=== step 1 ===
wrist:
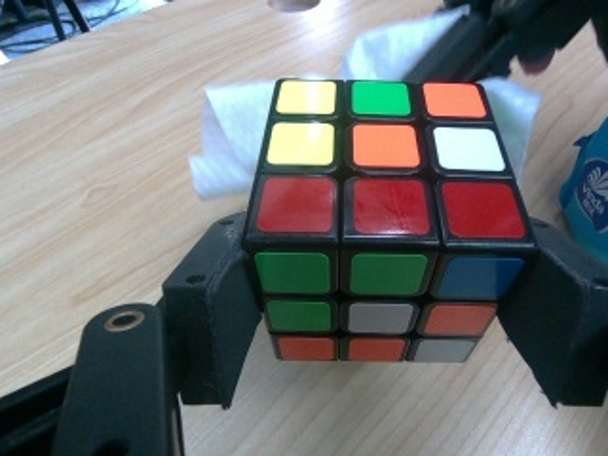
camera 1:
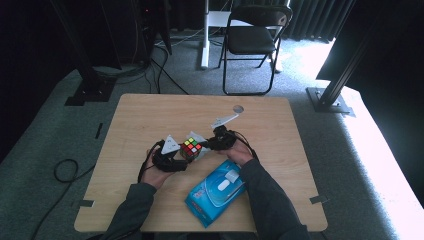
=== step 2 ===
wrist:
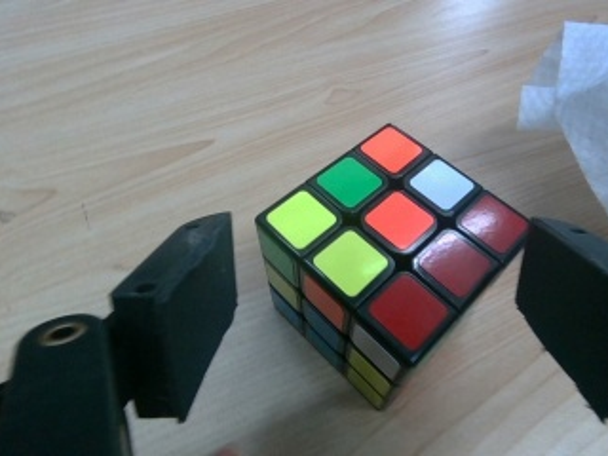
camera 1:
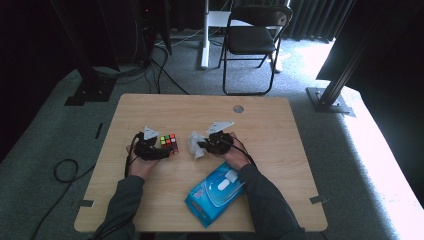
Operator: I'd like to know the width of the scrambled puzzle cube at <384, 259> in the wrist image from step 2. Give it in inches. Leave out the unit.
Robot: 2.1
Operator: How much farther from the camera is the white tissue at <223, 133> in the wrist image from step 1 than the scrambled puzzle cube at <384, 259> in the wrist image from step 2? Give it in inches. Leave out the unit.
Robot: 1.4
